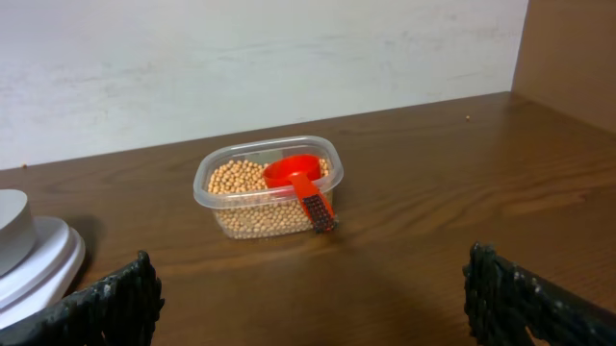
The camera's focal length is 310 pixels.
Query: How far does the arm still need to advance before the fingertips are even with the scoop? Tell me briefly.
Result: Close to 203 mm.
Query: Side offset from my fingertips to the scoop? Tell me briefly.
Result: 6 mm to the left, more or less.
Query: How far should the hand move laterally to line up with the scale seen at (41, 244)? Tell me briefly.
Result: Roughly 273 mm to the left for the scale.
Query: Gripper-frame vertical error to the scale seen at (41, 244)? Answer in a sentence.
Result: The gripper should go 131 mm down.
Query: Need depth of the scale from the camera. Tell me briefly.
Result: Approximately 320 mm.
